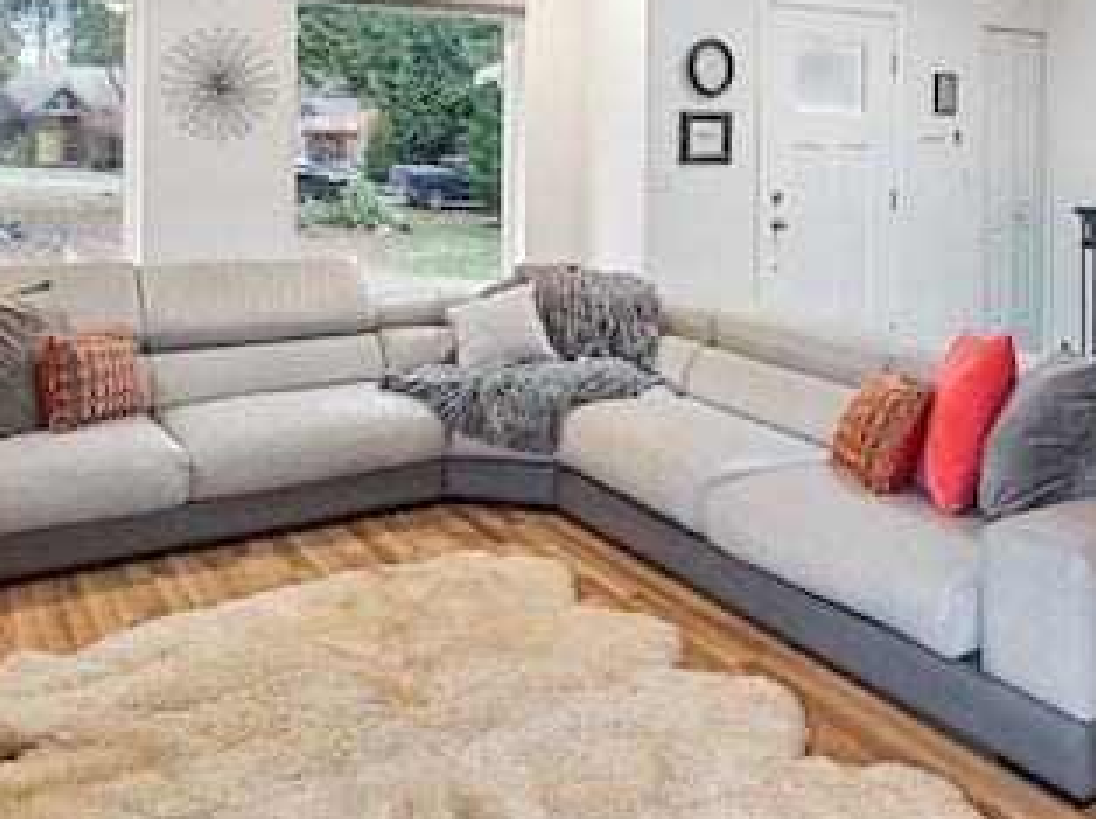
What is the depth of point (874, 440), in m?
3.088
